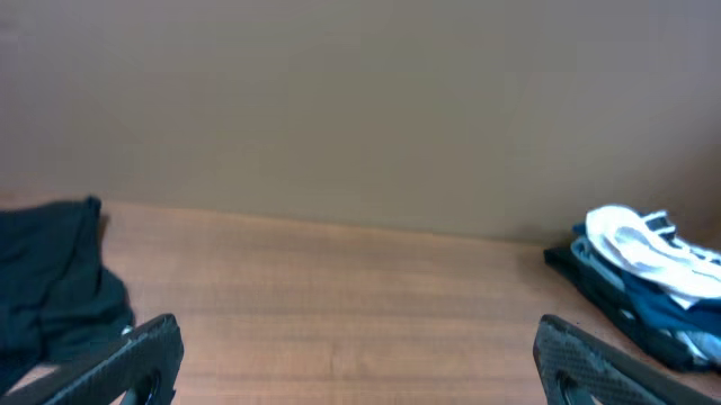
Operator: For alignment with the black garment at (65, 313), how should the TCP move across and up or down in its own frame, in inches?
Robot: left: 12.0 in, down: 7.7 in
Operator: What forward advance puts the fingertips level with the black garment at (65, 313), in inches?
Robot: 8.4 in
